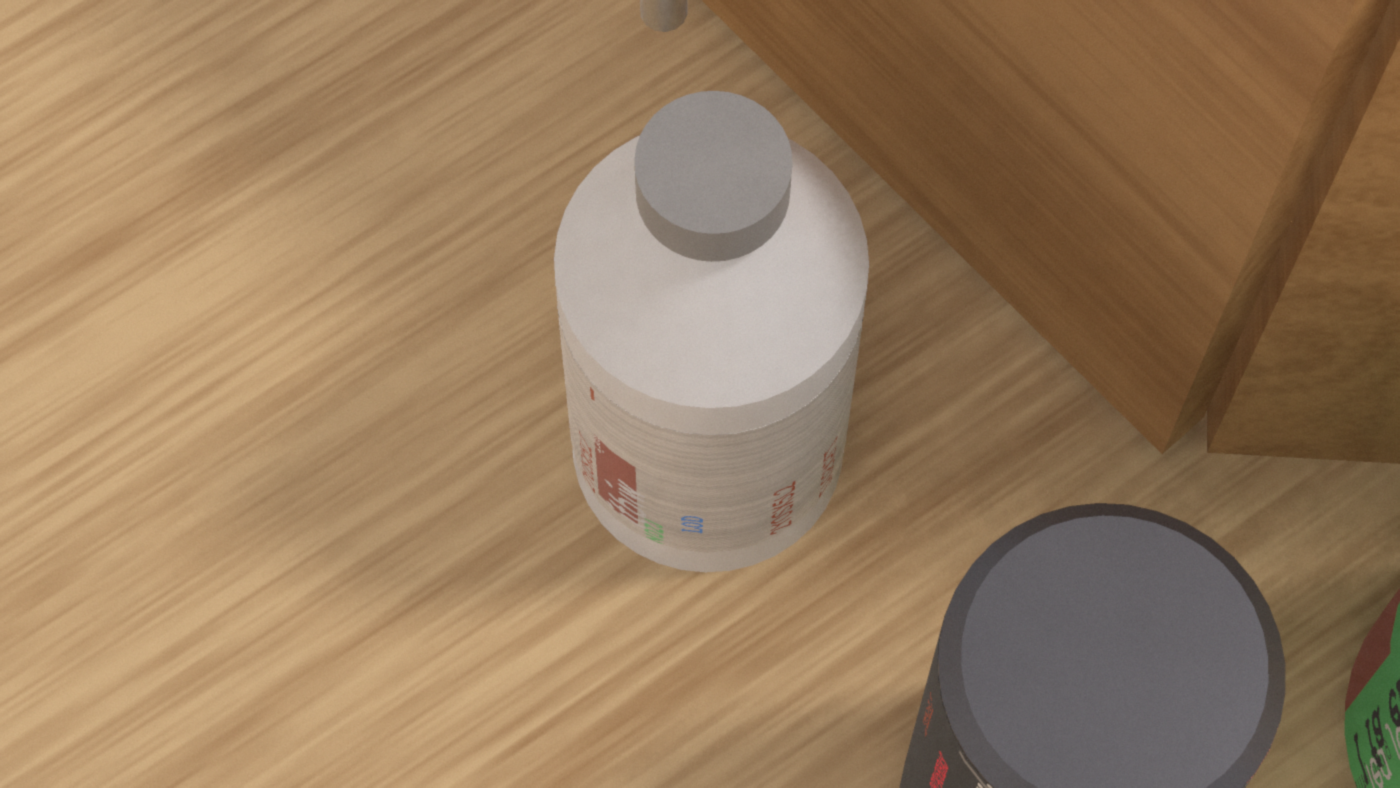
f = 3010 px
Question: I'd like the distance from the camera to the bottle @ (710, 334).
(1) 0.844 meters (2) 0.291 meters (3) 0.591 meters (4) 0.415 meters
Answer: 3

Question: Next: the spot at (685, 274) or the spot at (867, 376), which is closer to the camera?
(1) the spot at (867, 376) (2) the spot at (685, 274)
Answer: 2

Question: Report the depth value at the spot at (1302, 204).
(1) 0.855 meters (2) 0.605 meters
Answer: 2

